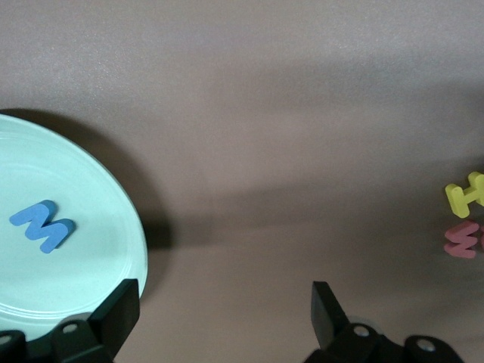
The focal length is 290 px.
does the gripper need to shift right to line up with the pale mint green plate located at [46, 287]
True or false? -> False.
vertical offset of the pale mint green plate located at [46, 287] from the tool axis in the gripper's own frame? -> 3.3 centimeters down.
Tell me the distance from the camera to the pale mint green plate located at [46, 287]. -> Around 24.9 centimeters.
